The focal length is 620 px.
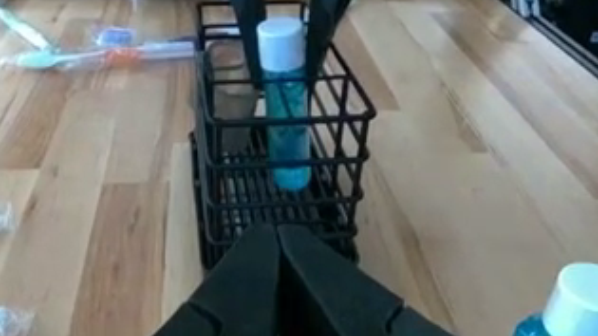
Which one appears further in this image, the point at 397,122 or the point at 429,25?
the point at 429,25

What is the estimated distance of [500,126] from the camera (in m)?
0.477

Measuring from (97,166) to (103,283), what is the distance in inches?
4.56

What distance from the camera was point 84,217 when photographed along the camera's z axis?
0.357 m

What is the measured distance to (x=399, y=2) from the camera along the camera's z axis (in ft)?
2.323

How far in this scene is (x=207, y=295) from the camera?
0.253ft

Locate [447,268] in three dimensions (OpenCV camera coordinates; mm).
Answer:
(77, 53, 342)

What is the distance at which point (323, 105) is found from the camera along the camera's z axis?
1.577 ft

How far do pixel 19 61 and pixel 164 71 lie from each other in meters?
0.133

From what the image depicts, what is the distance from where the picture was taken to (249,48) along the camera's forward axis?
311 millimetres

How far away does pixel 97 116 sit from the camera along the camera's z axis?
46.0cm

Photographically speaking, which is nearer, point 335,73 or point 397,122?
point 397,122

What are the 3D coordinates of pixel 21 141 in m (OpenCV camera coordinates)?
(-0.201, -0.019, 0.425)

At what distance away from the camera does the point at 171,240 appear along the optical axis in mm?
346

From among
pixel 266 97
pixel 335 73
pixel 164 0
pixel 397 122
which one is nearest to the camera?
pixel 266 97

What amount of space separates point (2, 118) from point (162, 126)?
4.95 inches

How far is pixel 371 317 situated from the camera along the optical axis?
0.241 ft

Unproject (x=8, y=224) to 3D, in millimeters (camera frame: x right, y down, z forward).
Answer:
(-173, 34, 347)

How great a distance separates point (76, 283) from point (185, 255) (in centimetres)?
6.0

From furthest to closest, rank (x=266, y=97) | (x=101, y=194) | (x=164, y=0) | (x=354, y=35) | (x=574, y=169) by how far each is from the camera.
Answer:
(x=164, y=0)
(x=354, y=35)
(x=574, y=169)
(x=101, y=194)
(x=266, y=97)

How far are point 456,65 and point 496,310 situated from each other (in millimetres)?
297

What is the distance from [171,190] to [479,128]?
0.234 metres

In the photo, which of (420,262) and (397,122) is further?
(397,122)
